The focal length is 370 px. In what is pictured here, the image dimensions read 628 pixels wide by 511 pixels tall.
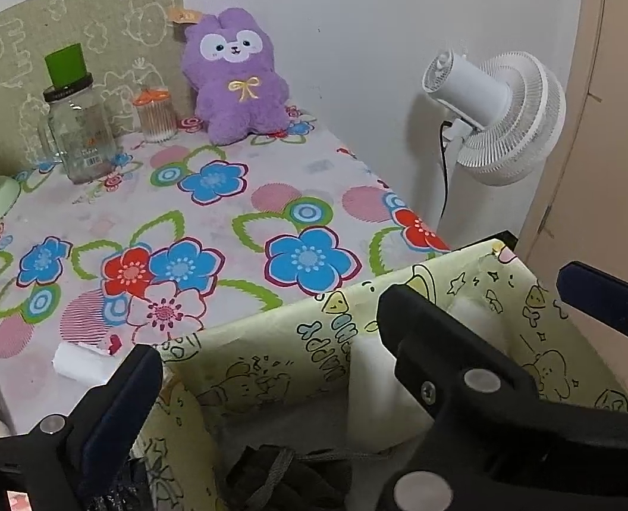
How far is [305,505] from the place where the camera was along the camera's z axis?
144 millimetres

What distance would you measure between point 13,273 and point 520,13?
113.9cm

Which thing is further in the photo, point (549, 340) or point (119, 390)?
point (549, 340)

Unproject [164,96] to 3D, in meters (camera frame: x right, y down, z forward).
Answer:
(-0.207, -0.222, 0.447)

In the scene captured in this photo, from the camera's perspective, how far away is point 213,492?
140 mm

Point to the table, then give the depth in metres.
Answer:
[233, 214], 0.373 metres

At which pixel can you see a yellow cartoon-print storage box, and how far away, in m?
[269, 357], 0.166 m

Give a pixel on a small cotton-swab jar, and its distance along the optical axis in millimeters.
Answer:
(157, 115), 483 millimeters

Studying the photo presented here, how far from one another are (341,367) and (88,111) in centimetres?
44.0

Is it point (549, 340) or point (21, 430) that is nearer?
point (549, 340)

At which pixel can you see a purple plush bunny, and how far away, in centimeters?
(236,83), 45.7 centimeters

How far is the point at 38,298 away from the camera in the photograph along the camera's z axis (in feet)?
0.938

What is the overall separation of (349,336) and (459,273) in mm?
69

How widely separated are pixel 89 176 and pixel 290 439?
1.431 ft

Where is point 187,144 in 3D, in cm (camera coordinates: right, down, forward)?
(-18.5, -16.2, 49.6)

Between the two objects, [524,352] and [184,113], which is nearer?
[524,352]

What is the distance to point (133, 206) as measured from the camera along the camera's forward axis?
0.389m

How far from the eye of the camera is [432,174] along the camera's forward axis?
92.9cm

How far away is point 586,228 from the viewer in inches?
37.30

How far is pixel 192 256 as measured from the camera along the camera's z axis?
0.328m

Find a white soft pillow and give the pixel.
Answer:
(388,392)

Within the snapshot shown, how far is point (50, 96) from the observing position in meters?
0.343

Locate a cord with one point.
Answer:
(277, 469)
